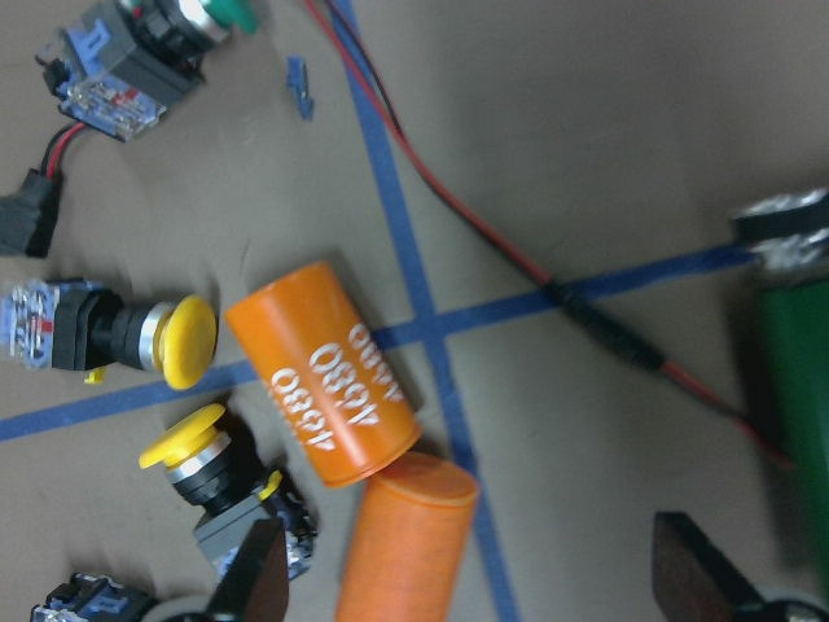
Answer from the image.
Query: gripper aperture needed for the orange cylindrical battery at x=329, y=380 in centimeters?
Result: My estimate is 4.4 cm.
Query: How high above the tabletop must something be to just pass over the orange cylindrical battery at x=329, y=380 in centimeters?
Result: It reaches 4.0 cm.
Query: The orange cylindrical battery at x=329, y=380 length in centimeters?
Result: That's around 8.1 cm.
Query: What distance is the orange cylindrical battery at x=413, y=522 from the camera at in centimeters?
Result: It's roughly 23.3 cm from the lens.
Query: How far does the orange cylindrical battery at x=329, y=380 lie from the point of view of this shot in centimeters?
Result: Estimated at 22.7 cm.
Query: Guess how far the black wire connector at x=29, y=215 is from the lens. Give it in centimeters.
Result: Roughly 25.1 cm from the viewpoint.
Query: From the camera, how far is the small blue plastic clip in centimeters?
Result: 25.3 cm from the camera.
